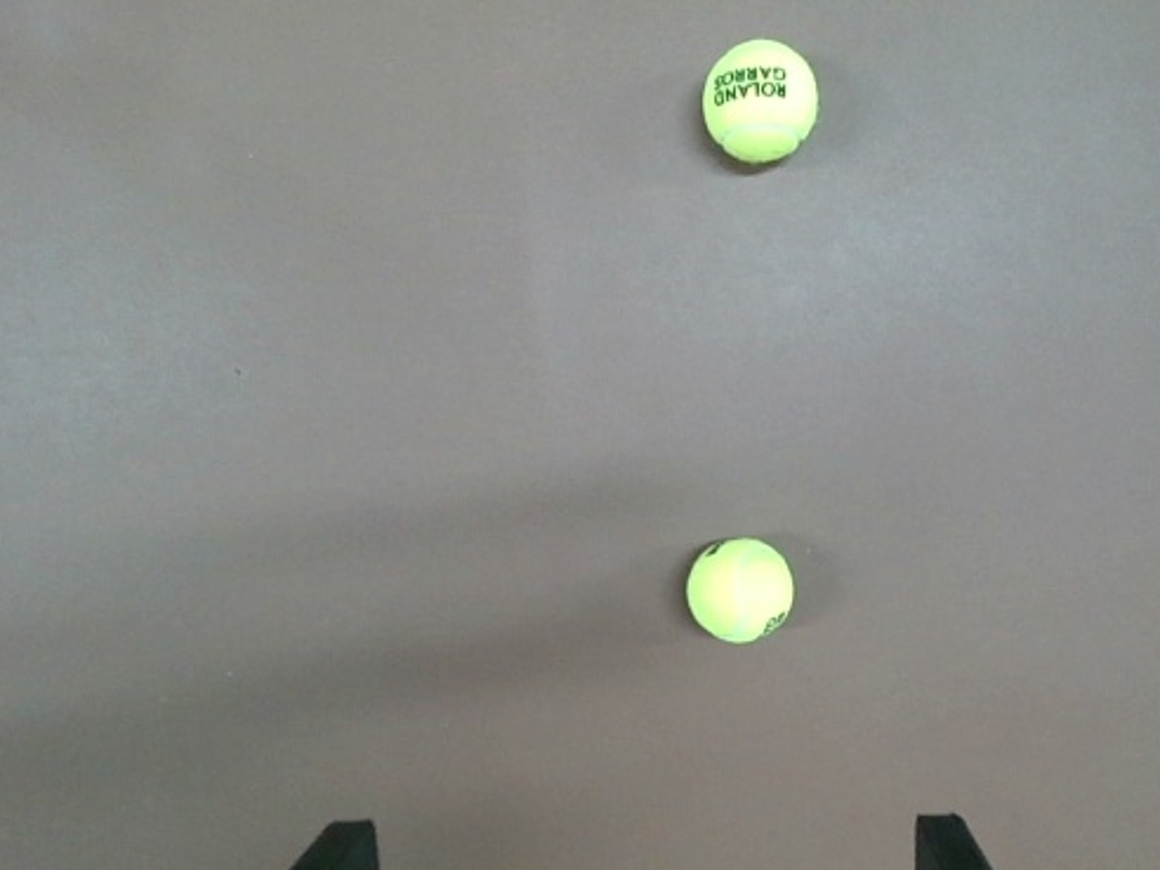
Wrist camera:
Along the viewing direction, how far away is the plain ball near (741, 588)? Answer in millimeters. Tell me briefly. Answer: In this image, the depth of the plain ball near (741, 588) is roughly 582 mm.
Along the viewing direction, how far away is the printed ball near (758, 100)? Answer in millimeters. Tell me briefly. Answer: In this image, the depth of the printed ball near (758, 100) is roughly 527 mm.
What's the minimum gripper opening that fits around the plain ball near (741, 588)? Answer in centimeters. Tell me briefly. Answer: For the plain ball near (741, 588), the width is 7.3 cm.
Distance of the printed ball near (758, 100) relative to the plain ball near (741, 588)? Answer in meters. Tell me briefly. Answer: The distance from the plain ball near (741, 588) to the printed ball near (758, 100) is 0.293 m.
